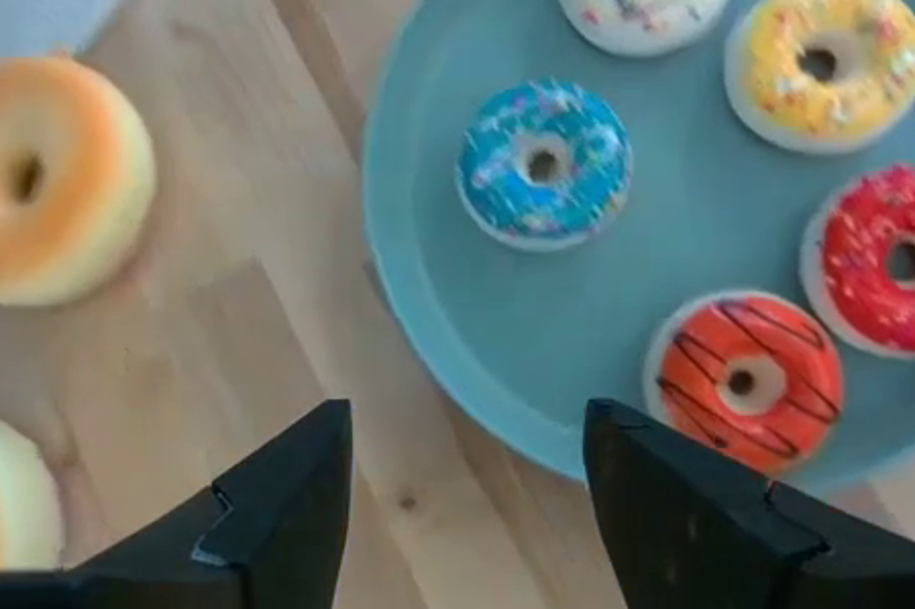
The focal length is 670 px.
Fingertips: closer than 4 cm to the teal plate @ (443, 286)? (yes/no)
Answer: No
